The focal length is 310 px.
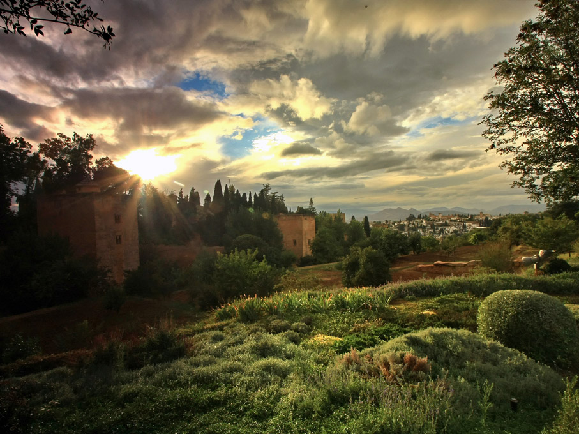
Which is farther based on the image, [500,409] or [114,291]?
[114,291]

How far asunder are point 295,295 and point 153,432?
5.78m

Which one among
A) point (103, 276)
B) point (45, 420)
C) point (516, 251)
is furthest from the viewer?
point (516, 251)

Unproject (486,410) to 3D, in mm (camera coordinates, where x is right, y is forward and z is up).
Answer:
(1896, 3007, -1865)

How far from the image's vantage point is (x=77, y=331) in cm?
745

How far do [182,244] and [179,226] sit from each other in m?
2.62

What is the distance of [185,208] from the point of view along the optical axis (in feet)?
104

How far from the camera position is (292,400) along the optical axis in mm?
3060

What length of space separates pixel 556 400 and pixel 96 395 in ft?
16.1

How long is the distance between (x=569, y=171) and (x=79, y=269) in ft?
53.7

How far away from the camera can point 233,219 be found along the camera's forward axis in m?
27.2

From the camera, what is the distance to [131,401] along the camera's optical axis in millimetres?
3238

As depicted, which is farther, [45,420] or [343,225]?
[343,225]

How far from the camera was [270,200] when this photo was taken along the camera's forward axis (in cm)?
3807

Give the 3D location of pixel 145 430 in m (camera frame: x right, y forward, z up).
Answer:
(-1.31, 2.74, -1.93)

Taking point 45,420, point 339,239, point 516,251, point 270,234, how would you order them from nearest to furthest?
point 45,420
point 516,251
point 270,234
point 339,239

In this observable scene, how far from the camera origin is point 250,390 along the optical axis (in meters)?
3.42

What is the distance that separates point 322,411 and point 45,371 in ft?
12.7

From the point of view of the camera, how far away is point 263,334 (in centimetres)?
555

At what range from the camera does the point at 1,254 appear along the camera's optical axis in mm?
10684

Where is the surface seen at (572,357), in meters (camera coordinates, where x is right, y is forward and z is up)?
(4.04, 4.50, -2.01)

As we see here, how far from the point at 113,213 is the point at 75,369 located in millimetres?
14660

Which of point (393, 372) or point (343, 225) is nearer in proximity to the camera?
point (393, 372)
